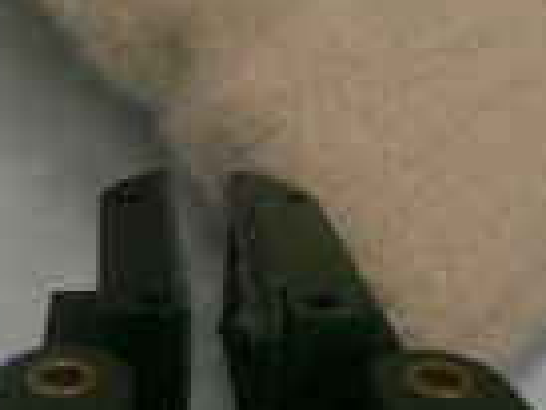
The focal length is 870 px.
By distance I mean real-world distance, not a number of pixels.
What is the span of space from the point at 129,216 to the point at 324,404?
0.100 feet

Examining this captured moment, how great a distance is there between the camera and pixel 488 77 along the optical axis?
0.408 ft

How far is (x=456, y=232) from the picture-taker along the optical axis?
10.9 centimetres

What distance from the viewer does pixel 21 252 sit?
0.118 meters

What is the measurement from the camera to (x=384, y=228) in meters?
0.106

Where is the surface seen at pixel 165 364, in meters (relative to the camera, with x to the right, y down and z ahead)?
(-0.010, 0.015, 0.077)

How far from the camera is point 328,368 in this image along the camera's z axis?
0.252 ft

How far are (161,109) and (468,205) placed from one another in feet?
0.132

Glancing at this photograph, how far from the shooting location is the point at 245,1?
0.112 m

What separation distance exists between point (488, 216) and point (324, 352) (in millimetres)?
43

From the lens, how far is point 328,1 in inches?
4.71

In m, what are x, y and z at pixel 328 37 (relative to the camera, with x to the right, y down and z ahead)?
(0.007, -0.021, 0.116)

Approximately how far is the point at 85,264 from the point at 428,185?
0.156 feet

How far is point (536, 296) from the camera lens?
0.111 m

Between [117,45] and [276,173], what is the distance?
2.5 centimetres

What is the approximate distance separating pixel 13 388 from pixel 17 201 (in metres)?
0.058

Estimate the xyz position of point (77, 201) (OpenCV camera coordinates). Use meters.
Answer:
(-0.029, -0.001, 0.124)

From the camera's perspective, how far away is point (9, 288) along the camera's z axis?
11.6cm
